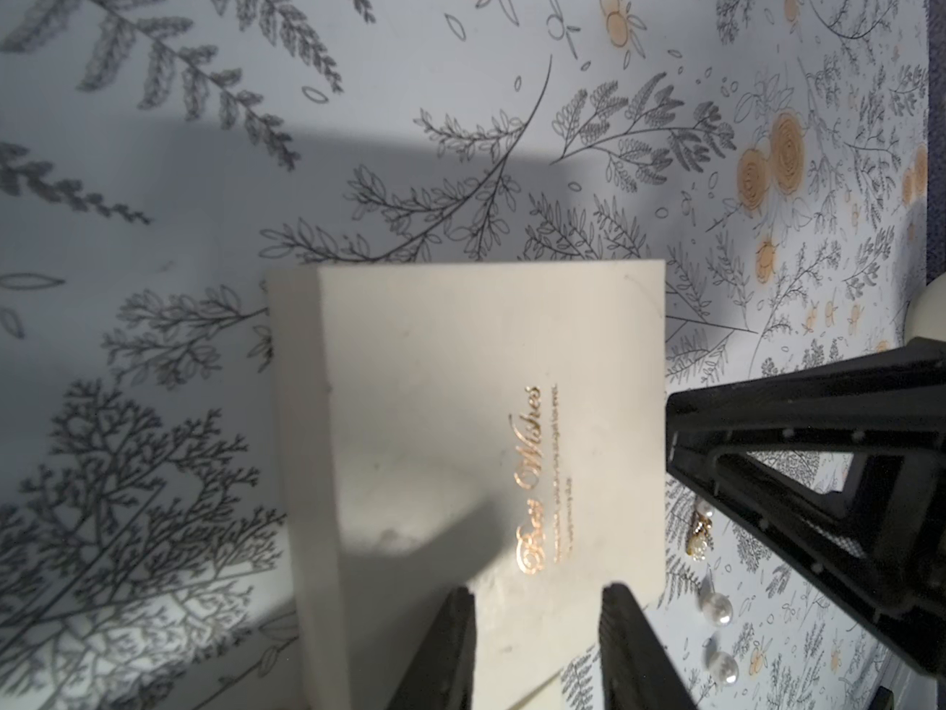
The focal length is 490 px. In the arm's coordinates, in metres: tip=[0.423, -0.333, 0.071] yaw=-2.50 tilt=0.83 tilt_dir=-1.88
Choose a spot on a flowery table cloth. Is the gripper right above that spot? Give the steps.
Flowery table cloth: pixel (151, 96)
Going straight down, the gripper lands at: (498, 586)
Error right in the picture ≈ -0.054 m
Error up in the picture ≈ 0.090 m
Picture right, in the arm's axes = (cos(yaw), sin(yaw)) = (cos(-2.50), sin(-2.50)) = (-0.801, -0.598)
Picture up, in the arm's axes = (-sin(yaw), cos(yaw)) = (0.598, -0.801)
Move = error right × picture right + error up × picture up = -0.054 × (-0.801, -0.598) + 0.090 × (0.598, -0.801) = (0.097, -0.040) m
Target = tip + move = (0.423, -0.333) + (0.097, -0.040) = (0.520, -0.373) m
Length of the move = √(0.097² + (-0.040)²) = 0.105 m
Lined up (within 0.02 m)? 0.105 ≥ 0.02, so no
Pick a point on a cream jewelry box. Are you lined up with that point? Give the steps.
Cream jewelry box: pixel (469, 382)
Going straight down, the gripper lands at: (498, 586)
Error right in the picture ≈ -0.008 m
Error up in the picture ≈ 0.041 m
Picture right, in the arm's axes = (cos(yaw), sin(yaw)) = (cos(-2.50), sin(-2.50)) = (-0.801, -0.598)
Picture up, in the arm's axes = (-sin(yaw), cos(yaw)) = (0.598, -0.801)
Move = error right × picture right + error up × picture up = -0.008 × (-0.801, -0.598) + 0.041 × (0.598, -0.801) = (0.031, -0.028) m
Target = tip + move = (0.423, -0.333) + (0.031, -0.028) = (0.454, -0.361) m
Length of the move = √(0.031² + (-0.028)²) = 0.042 m
Lined up (within 0.02 m)? 0.042 ≥ 0.02, so no
